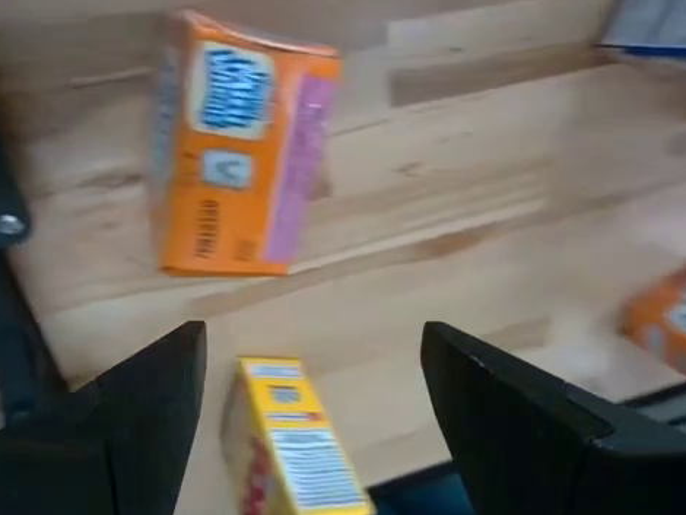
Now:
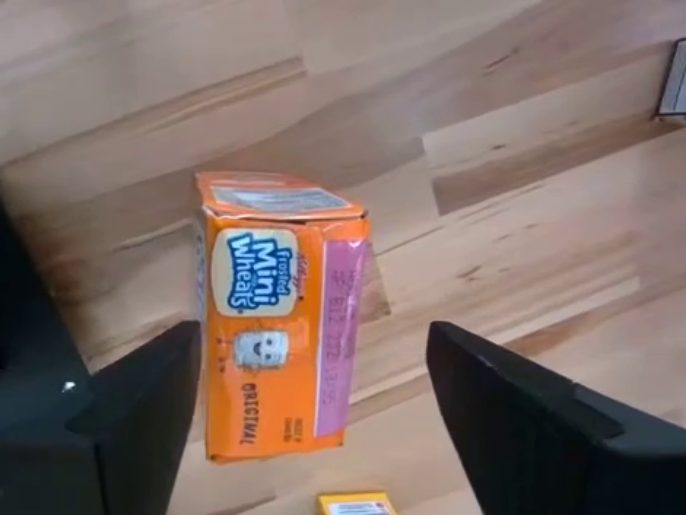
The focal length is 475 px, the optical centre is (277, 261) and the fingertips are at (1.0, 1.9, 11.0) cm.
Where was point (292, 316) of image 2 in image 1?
[259, 142]
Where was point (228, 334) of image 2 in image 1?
[196, 149]
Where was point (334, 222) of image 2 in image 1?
[311, 57]
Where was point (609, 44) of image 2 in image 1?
out of view
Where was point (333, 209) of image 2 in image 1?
[311, 46]
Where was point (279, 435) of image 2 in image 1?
[232, 254]
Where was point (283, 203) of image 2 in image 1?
[263, 35]
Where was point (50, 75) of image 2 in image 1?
out of view
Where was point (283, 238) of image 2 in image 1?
[261, 62]
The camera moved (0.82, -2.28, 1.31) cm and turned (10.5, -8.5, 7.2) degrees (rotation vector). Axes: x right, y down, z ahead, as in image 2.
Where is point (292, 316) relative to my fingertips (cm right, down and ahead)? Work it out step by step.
Match in image 1: (259, 142)
Lens distortion: small
With the camera's turn undone = (259, 142) rotated by (-10.5, 8.5, -7.2) degrees = (320, 230)
Shift in y = 230 - 316 = -86 px
Pixels from centre = 230 - 261 = -31 px
Depth = (focal length × move down - pixels from centre × move ahead) / shift = (475 × (-2.28) - (-31) × 1.31) / (-86) = (-1083 - (-40.61)) / (-86) = -1042.39 / (-86) = 12.1 cm
Right of the camera = (x - centre x) × depth / focal length = (292 - 277) × 12.1 / 475 = 0.4 cm
Down from the camera = (y - centre y) × depth / focal length = (316 - 261) × 12.1 / 475 = 1.4 cm
From the fingertips = (right, down, depth) - fingertips = (0.4, 1.4, 12.1) - (1.0, 1.9, 11.0) = (-0.6, -0.5, 1.1) cm
Between the fingers? maybe
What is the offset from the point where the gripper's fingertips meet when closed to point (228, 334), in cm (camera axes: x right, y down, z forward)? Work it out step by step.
Match in image 1: (196, 149)
Lens distortion: small
With the camera's turn undone = (196, 149) rotated by (-10.5, 8.5, -7.2) degrees = (261, 245)
Shift in y = 245 - 334 = -89 px
Pixels from centre = 245 - 261 = -16 px
Depth = (focal length × move down - pixels from centre × move ahead) / shift = (475 × (-2.28) - (-16) × 1.31) / (-89) = (-1083 - (-20.96)) / (-89) = -1062.04 / (-89) = 11.9 cm
Right of the camera = (x - centre x) × depth / focal length = (228 - 277) × 11.9 / 475 = -1.2 cm
Down from the camera = (y - centre y) × depth / focal length = (334 - 261) × 11.9 / 475 = 1.8 cm
From the fingertips = (right, down, depth) - fingertips = (-1.2, 1.8, 11.9) - (1.0, 1.9, 11.0) = (-2.2, -0.1, 0.9) cm
Between the fingers? maybe
